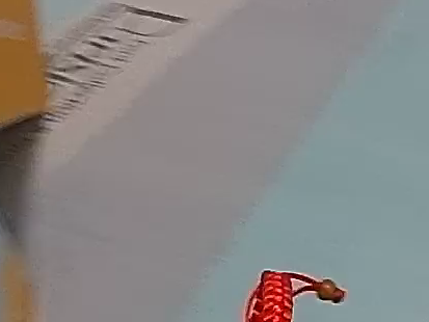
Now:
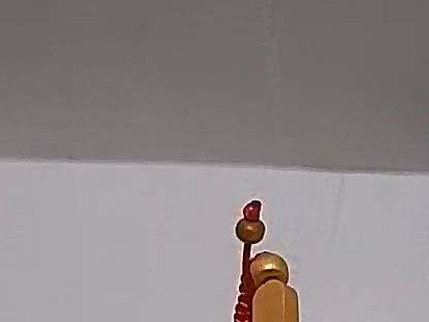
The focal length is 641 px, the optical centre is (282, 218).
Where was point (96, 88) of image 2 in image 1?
out of view
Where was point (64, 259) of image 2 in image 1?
out of view
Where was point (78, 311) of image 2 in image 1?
out of view
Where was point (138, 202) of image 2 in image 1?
out of view
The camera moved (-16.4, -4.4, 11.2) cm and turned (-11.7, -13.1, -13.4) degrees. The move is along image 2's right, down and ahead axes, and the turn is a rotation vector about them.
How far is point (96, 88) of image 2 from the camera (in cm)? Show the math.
Same point in image 1: out of view, so can't triangulate
Estimated depth ≈ 26.7 cm
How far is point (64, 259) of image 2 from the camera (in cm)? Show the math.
Same point in image 1: out of view, so can't triangulate
Estimated depth ≈ 28.7 cm
